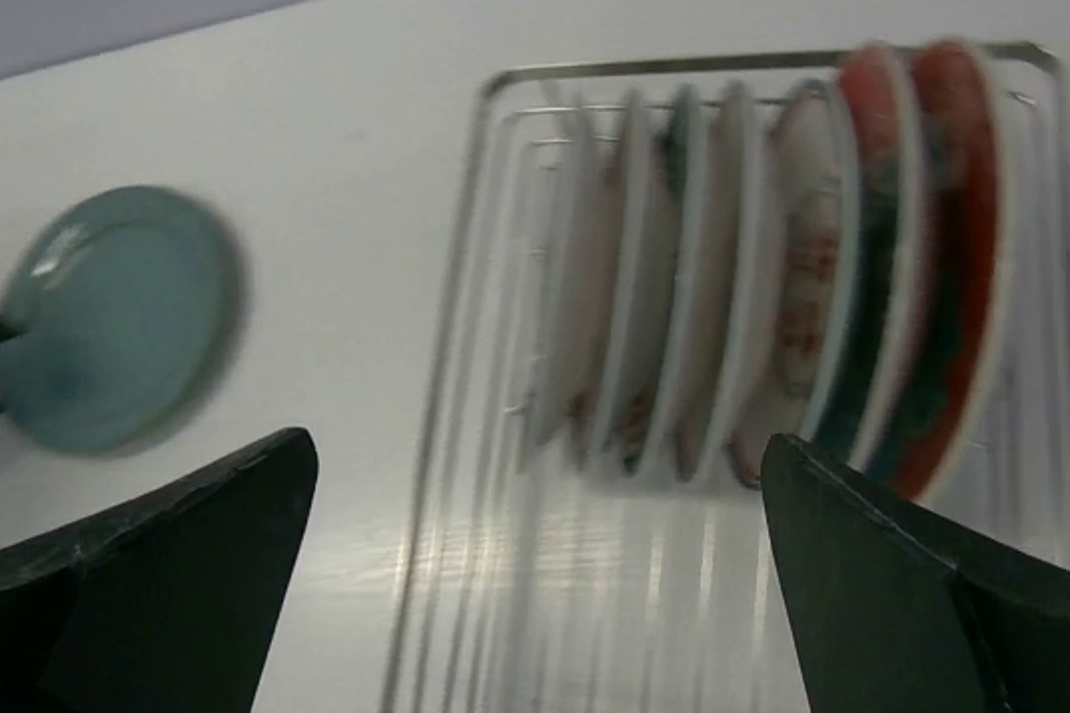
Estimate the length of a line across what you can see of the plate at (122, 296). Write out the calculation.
True span ≈ 21.9 cm
Edge pixels: (27, 432), (200, 207)
Span in the image = √((200 - 27)² + (432 - 207)²) = 284 px
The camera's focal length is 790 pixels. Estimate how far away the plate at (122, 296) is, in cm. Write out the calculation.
Depth = focal length × true span / span in the image = 790 × 21.9 / 284 = 60.9 cm
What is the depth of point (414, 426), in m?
0.53
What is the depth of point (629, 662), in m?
0.45
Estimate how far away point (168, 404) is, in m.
0.57
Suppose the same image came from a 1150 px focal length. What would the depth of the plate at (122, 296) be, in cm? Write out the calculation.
Depth = focal length × true span / span in the image = 1150 × 21.9 / 284 = 88.7 cm
